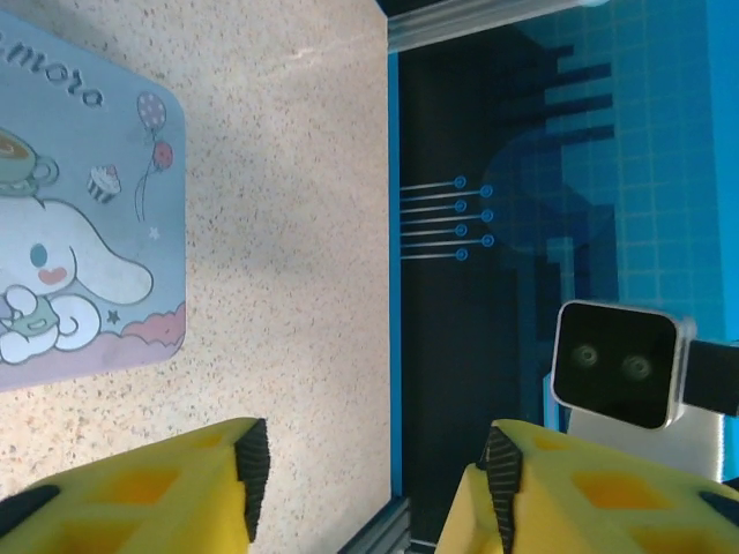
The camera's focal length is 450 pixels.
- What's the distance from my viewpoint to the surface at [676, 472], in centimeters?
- Its depth is about 7 cm.
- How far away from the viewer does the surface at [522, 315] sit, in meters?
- 0.63 m from the camera.
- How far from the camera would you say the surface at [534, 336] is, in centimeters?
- Estimated at 62 cm.
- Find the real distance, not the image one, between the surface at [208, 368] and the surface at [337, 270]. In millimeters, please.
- Estimated: 213 mm.
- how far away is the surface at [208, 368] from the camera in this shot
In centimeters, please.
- The surface at [208, 368] sits about 33 cm away.
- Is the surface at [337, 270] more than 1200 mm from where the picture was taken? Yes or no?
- no
